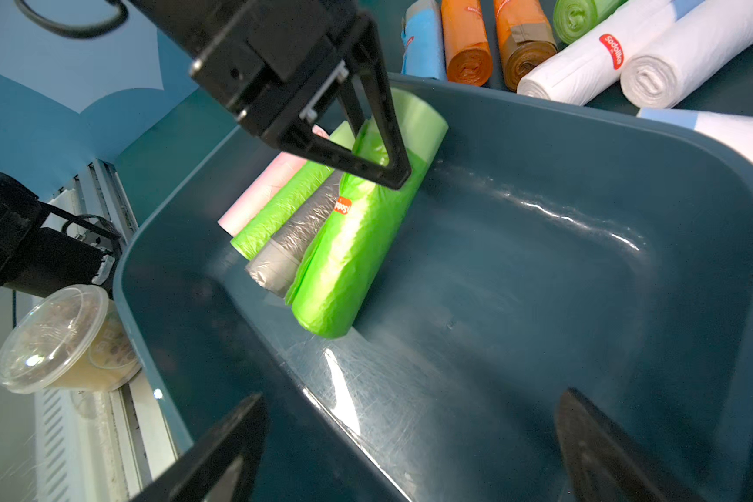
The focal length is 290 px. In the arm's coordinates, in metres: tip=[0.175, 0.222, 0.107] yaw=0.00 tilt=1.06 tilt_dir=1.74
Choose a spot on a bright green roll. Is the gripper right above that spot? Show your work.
Bright green roll: pixel (351, 244)
Going straight down, the gripper lands at: (455, 432)
Gap right in the picture ≈ -0.042 m
Gap up in the picture ≈ 0.087 m
Picture right, in the arm's axes = (cos(yaw), sin(yaw)) = (cos(0.00), sin(0.00)) = (1.000, 0.000)
Picture up, in the arm's axes = (-sin(yaw), cos(yaw)) = (0.000, 1.000)
Move = gap right × picture right + gap up × picture up = -0.042 × (1.000, 0.000) + 0.087 × (0.000, 1.000) = (-0.042, 0.087) m
Target = tip + move = (0.175, 0.222) + (-0.042, 0.087) = (0.133, 0.309) m
Length of the move = √((-0.042)² + 0.087²) = 0.097 m
Lined up (within 0.02 m)? 0.097 ≥ 0.02, so no
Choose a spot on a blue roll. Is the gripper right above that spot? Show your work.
Blue roll: pixel (424, 62)
Going straight down, the gripper lands at: (455, 432)
Gap right in the picture ≈ 0.004 m
Gap up in the picture ≈ 0.303 m
Picture right, in the arm's axes = (cos(yaw), sin(yaw)) = (cos(0.00), sin(0.00)) = (1.000, 0.000)
Picture up, in the arm's axes = (-sin(yaw), cos(yaw)) = (0.000, 1.000)
Move = gap right × picture right + gap up × picture up = 0.004 × (1.000, 0.000) + 0.303 × (0.000, 1.000) = (0.004, 0.303) m
Target = tip + move = (0.175, 0.222) + (0.004, 0.303) = (0.179, 0.525) m
Length of the move = √(0.004² + 0.303²) = 0.303 m
Lined up (within 0.02 m)? 0.303 ≥ 0.02, so no
